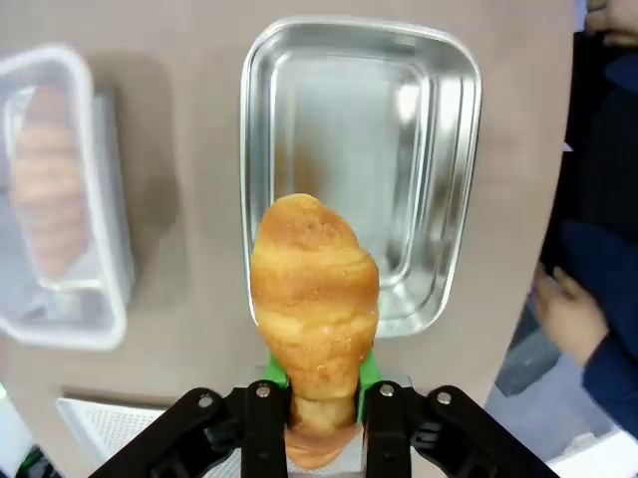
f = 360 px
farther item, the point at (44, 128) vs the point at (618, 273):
the point at (618, 273)
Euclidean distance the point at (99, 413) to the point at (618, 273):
57 cm
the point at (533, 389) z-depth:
159 cm
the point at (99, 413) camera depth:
32 cm
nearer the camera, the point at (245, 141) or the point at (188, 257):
the point at (245, 141)
